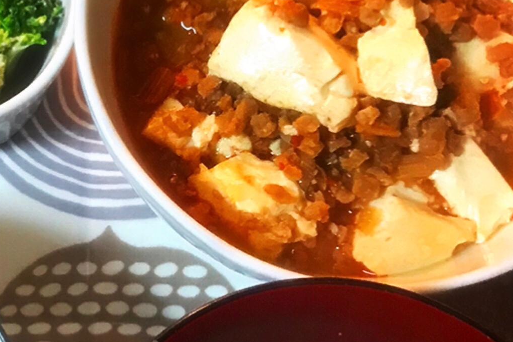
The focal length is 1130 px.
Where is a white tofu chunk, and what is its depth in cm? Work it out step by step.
Location: (286, 64)
Edge pixels: (226, 30), (355, 103)
Size in the image = √((355 - 226)² + (103 - 30)²) = 148 px
Physical size ≈ 4.8 cm
Depth = focal length · physical size / size in the image = 1130 · 4.8 / 148 = 36.6 cm
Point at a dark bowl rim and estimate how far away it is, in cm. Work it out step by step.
Location: (320, 282)
Edge pixels: (153, 341), (502, 338)
Size in the image = √((502 - 153)² + (341 - 338)²) = 349 px
Physical size ≈ 10.1 cm
Depth = focal length · physical size / size in the image = 1130 · 10.1 / 349 = 32.7 cm
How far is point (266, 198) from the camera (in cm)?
36.4
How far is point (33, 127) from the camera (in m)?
0.418
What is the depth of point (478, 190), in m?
0.372
